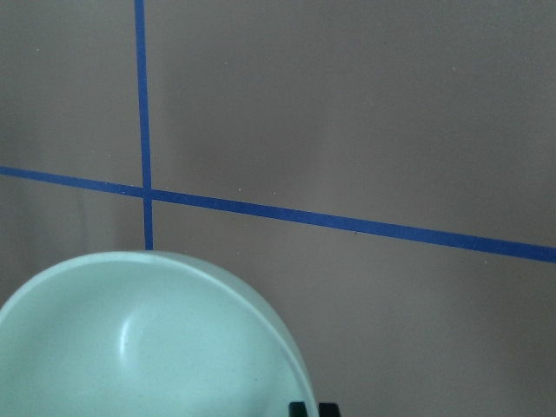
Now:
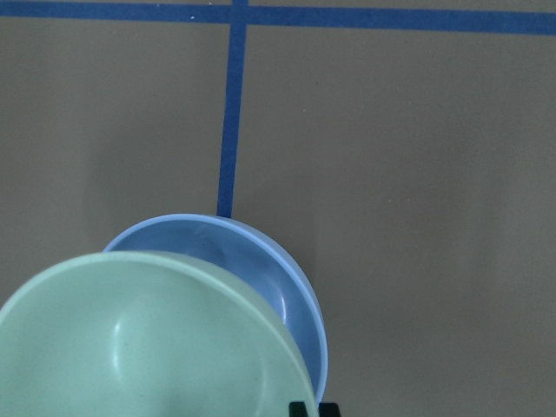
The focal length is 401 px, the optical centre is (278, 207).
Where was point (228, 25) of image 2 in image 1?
[142, 198]
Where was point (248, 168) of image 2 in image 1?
hidden
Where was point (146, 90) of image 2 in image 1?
[103, 230]
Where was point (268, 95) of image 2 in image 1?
[166, 240]
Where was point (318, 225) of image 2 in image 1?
hidden
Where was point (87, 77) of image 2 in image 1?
[72, 219]
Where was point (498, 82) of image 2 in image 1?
[281, 247]
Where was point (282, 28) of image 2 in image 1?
[169, 203]
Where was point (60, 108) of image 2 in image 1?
[60, 235]
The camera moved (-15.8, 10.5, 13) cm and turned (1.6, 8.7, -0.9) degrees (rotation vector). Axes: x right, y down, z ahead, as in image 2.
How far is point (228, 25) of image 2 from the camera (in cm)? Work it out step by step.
Same point in image 1: (142, 198)
Lens distortion: small
With the camera's turn undone = (142, 198) rotated by (-1.6, -8.7, 0.9) degrees = (70, 206)
Parallax in y = 206 - 25 = 181 px
Pixels from centre = 206 - 207 = -1 px
Depth = (focal length × move down - pixels from centre × move ahead) / parallax = (401 × 10.5 - (-1) × 13) / 181 = (4210.5 - (-13)) / 181 = 4223.5 / 181 = 23.3 cm
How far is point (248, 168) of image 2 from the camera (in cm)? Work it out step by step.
Same point in image 1: hidden, so can't triangulate
Depth ≈ 24.0 cm
